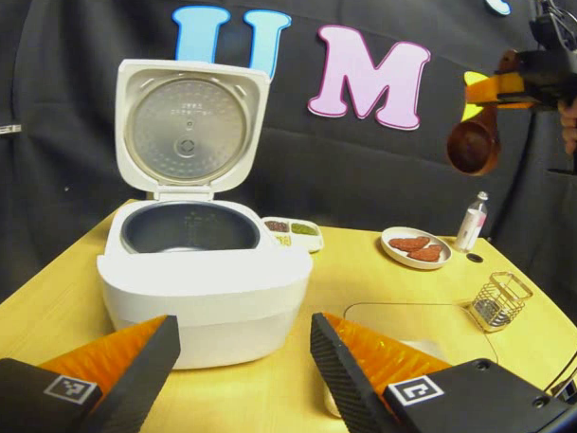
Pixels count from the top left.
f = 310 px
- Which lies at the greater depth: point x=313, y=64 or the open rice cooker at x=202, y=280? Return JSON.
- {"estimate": "point x=313, y=64"}
